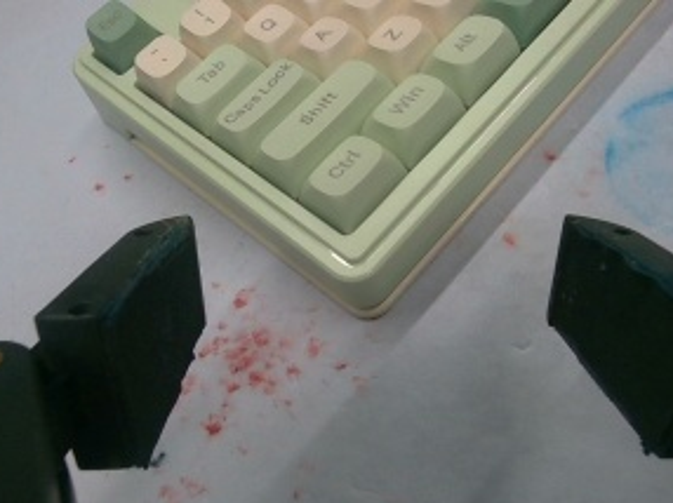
The span of the Ctrl key from edge to edge is 21 mm.
The camera depth at the Ctrl key is 122 mm.
